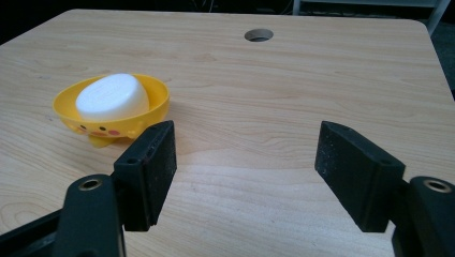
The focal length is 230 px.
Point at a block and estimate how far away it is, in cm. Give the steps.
Location: (112, 96)
Edges: (75, 105), (146, 91)
Apparent size = sqrt((146 - 75)**2 + (105 - 91)**2) = 72 px
True size ~ 6.7 cm
Distance from the camera = focal length * true size / apparent size = 230 * 6.7 / 72 = 21.4 cm
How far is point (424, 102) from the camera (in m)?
0.256
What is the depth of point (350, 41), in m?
0.356
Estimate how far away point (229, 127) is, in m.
0.261
